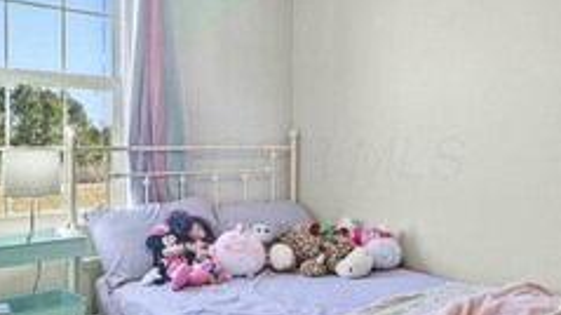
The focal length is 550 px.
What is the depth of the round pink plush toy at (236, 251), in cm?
278.3
